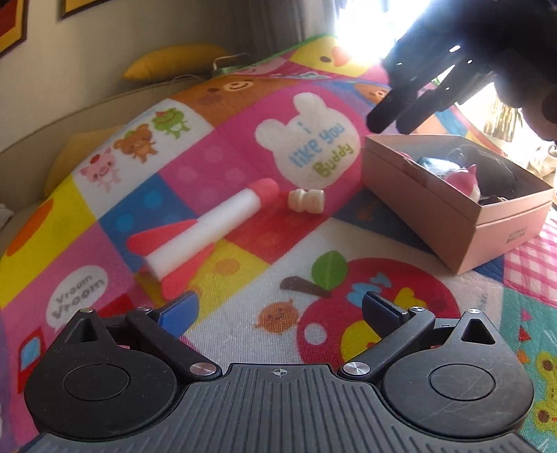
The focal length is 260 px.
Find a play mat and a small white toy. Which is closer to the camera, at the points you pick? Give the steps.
Play mat: at (223, 164), depth: about 30.7 cm
Small white toy: at (307, 200), depth: about 27.0 cm
Compare the depths: 27.0 < 30.7
Answer: small white toy
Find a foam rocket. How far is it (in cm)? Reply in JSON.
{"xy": [205, 228], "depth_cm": 22.5}
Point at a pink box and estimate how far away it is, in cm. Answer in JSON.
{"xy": [453, 213], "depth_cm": 17.7}
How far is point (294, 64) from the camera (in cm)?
56.6
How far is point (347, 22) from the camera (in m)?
0.595
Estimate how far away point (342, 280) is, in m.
0.198
